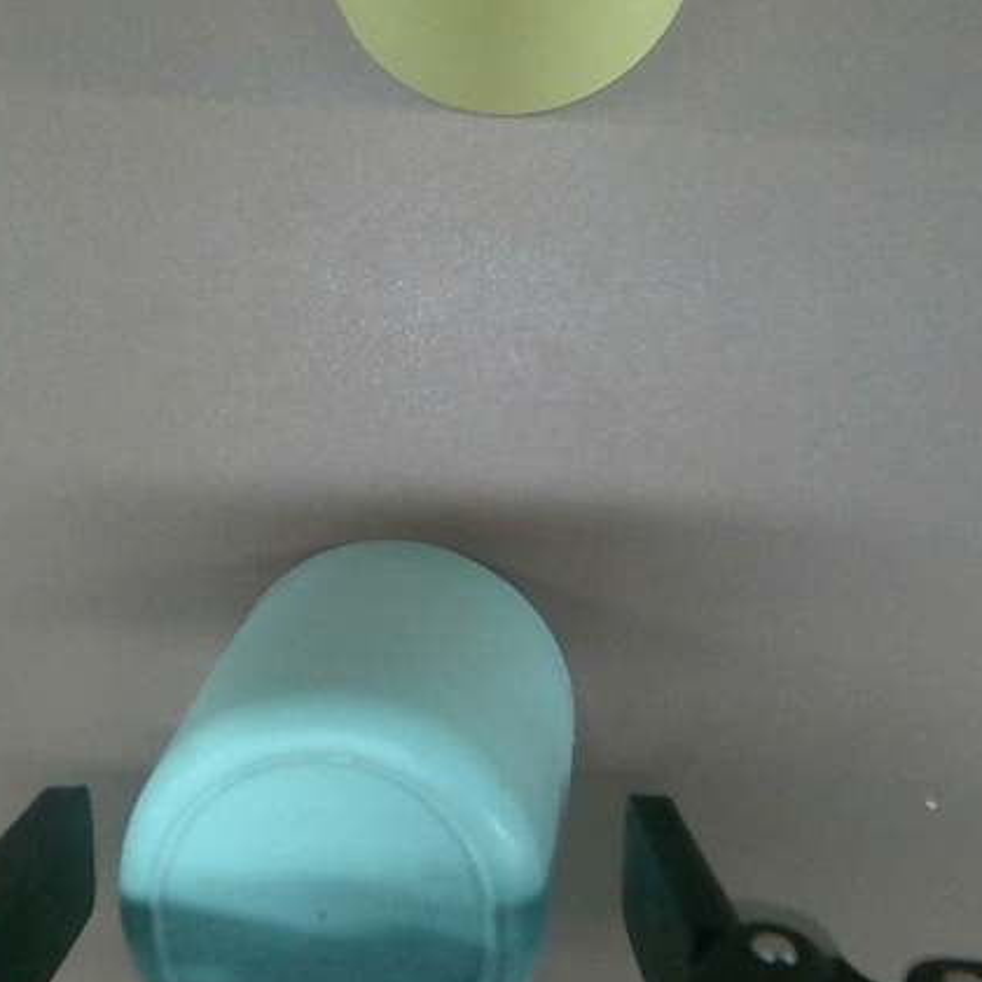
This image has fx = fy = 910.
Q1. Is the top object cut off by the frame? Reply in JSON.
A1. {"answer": "yes"}

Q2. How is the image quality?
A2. Slightly soft and grainy

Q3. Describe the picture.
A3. A light blue, cup-like object lies between dark gripper fingers on a grey surface, with a rounded yellow-green object partly visible at the top.

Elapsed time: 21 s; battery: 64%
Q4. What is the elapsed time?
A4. 21 s

Q5. What's the straight-line gap from fingertip to the point at pixel (x=365, y=730)?
A5. I'd put it at 6.1 cm.

